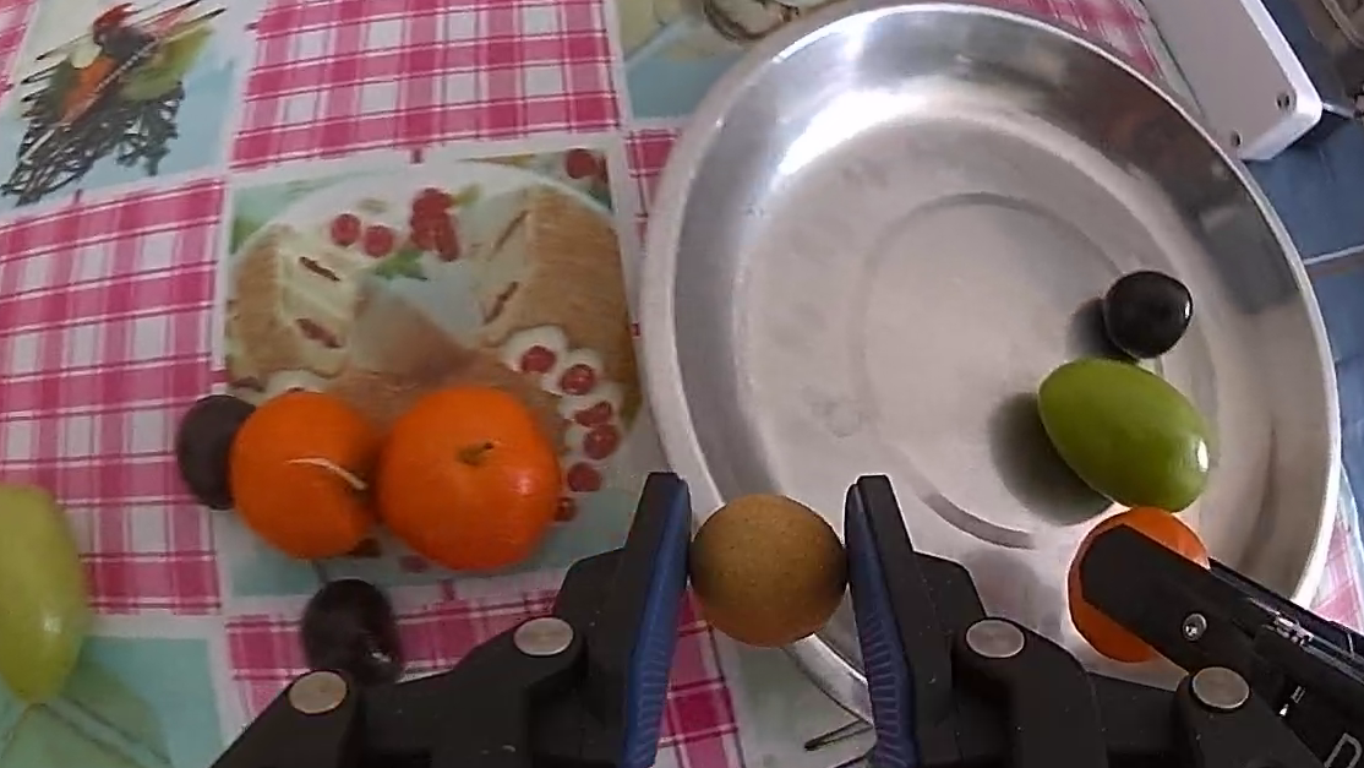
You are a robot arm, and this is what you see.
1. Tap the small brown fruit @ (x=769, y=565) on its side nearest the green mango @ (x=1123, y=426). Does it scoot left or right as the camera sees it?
Left
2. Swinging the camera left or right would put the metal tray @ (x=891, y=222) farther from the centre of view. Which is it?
Left
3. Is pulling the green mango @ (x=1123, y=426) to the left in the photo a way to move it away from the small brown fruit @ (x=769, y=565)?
No
